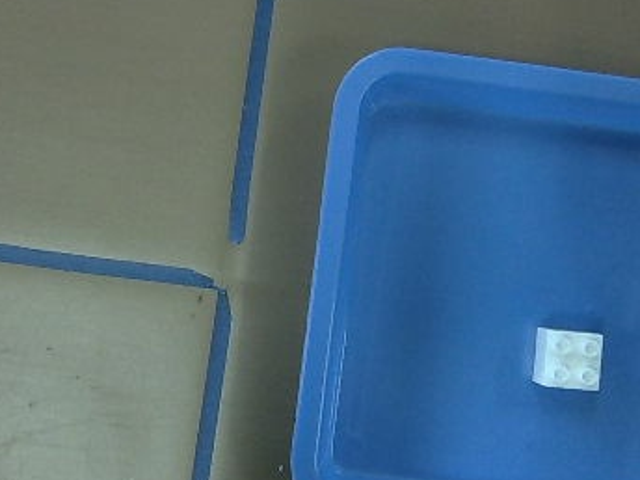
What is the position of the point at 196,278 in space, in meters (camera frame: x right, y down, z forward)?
(-0.069, 0.021, 0.482)

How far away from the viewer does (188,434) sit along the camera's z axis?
0.48m

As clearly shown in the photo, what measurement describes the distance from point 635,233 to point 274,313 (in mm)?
210

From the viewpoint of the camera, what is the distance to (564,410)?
49.5 centimetres

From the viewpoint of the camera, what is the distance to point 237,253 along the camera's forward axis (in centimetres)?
48.5

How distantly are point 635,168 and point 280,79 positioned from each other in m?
0.21

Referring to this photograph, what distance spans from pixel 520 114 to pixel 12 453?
1.109ft

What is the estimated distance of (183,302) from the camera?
480 mm

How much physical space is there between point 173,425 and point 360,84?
211 mm

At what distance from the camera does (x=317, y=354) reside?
0.44 m

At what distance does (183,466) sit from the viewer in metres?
0.48

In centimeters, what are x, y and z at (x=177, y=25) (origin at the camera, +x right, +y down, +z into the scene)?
(-7.9, -11.9, 47.7)

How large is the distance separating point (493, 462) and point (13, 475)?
0.26 metres

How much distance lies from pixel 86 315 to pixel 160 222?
65 millimetres

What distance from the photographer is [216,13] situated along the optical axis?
478mm

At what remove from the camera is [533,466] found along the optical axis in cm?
48.8

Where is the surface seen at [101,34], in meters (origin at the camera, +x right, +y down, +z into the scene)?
(-0.120, -0.113, 0.475)

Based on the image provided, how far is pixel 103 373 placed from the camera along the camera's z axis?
476 mm
